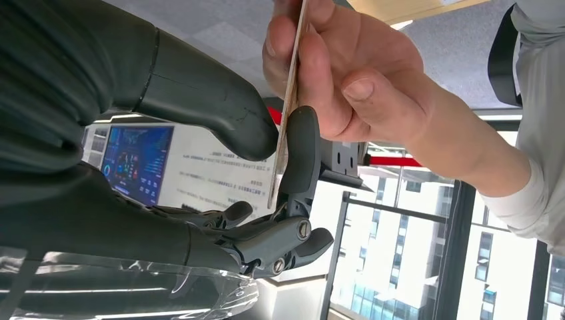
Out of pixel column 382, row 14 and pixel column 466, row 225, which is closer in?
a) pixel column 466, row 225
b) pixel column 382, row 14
b
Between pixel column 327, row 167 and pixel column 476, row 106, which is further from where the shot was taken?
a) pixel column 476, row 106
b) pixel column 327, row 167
a
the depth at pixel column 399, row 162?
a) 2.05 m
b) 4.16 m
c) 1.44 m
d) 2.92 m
c
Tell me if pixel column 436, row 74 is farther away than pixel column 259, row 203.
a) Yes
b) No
b
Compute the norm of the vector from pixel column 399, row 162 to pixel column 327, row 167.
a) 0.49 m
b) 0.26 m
a
